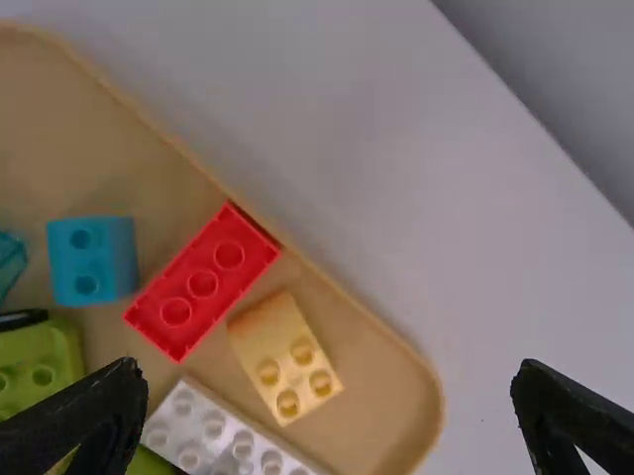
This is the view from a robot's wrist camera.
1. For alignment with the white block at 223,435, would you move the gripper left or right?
Should be left.
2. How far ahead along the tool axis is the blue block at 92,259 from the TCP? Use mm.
The blue block at 92,259: 57 mm.
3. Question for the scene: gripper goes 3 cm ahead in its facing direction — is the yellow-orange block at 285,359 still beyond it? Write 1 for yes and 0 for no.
1
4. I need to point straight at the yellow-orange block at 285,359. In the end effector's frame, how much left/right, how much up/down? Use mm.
It's 18 mm left and 50 mm down in the gripper's frame.
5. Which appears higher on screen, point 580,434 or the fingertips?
In the photo, the fingertips appear higher than point 580,434.
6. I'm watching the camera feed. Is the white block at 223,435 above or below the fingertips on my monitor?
The white block at 223,435 appears below the fingertips in the camera image.
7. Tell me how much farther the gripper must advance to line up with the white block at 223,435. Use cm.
The white block at 223,435 is 4.6 cm ahead.
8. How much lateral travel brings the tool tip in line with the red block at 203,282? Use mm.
54 mm left, approximately.
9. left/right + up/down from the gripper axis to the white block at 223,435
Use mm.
Aligning the claw with the white block at 223,435 in the tool frame takes 46 mm left and 82 mm down.
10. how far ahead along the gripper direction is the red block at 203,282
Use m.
0.073 m along the approach axis.
